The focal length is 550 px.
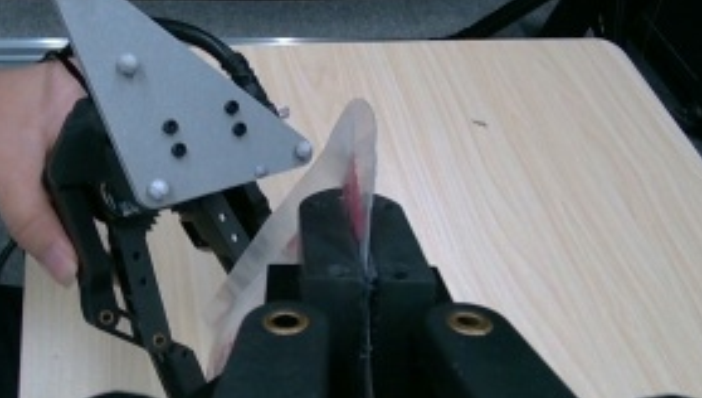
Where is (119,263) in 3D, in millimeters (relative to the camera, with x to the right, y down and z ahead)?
(-88, 24, 200)

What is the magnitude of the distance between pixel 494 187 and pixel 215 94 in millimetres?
338

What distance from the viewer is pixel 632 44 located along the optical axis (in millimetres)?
1511

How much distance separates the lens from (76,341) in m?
0.323

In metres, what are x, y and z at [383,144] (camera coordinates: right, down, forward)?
(0.026, -0.046, 0.469)

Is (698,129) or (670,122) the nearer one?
(670,122)

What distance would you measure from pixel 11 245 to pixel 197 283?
2.604 feet

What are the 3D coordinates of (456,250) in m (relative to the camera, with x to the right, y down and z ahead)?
(0.079, 0.039, 0.426)

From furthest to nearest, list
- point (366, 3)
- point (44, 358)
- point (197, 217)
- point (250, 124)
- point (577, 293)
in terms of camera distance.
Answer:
1. point (366, 3)
2. point (577, 293)
3. point (44, 358)
4. point (197, 217)
5. point (250, 124)

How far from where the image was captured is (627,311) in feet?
1.420

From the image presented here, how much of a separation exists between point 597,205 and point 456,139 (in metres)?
0.130

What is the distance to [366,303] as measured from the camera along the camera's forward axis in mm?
80

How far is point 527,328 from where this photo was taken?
40.3cm

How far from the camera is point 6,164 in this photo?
0.191 m

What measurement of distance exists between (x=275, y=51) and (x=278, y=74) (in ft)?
0.094

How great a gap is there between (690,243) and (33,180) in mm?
500

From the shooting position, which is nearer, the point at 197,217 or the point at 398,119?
the point at 197,217

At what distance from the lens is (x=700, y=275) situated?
0.470 meters

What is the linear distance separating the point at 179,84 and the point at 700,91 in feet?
5.308

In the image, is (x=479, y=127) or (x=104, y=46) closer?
(x=104, y=46)

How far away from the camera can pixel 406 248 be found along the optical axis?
0.293 feet

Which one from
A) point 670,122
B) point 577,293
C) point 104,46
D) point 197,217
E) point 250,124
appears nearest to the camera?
point 104,46

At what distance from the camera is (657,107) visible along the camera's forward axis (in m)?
0.579
